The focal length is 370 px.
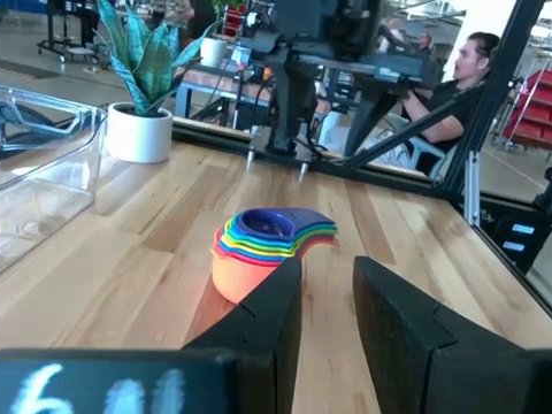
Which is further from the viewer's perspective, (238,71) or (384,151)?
(238,71)

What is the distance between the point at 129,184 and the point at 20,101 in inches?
6.15

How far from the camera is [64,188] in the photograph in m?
0.407

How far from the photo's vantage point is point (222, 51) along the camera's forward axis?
6.478ft

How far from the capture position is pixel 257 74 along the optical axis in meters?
1.734

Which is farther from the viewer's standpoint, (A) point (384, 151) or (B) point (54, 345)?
(A) point (384, 151)

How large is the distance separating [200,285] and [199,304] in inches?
1.05

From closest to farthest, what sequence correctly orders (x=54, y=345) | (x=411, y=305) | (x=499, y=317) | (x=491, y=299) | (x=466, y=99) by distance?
(x=411, y=305)
(x=54, y=345)
(x=499, y=317)
(x=491, y=299)
(x=466, y=99)

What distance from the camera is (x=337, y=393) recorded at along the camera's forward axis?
27.8 centimetres

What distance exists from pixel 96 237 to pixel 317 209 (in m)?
0.315

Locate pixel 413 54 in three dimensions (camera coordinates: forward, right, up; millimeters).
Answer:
(291, 110, 122)

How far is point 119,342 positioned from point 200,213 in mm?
231

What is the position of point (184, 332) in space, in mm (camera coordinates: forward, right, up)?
(306, -74, -102)

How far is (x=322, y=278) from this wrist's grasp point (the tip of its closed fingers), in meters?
0.312

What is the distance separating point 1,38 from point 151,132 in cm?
539.5

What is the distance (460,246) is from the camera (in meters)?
0.566

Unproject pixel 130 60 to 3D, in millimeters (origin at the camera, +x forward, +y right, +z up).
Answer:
(561, -213, 216)

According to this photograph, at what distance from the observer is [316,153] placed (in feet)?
2.489

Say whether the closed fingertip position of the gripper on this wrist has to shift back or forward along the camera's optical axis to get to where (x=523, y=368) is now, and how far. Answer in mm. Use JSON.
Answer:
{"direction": "back", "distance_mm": 71}

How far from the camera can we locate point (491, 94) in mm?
667

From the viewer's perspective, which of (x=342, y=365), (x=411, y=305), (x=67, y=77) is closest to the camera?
(x=411, y=305)

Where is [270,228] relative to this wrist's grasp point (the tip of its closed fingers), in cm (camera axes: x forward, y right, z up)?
(25.0, -2.1, 0.0)

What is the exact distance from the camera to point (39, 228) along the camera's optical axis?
1.302 ft

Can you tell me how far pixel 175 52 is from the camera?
0.558m

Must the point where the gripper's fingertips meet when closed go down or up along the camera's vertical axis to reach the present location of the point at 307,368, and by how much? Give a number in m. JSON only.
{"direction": "down", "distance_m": 0.110}

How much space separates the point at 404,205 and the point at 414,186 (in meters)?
0.100

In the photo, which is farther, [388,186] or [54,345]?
[388,186]
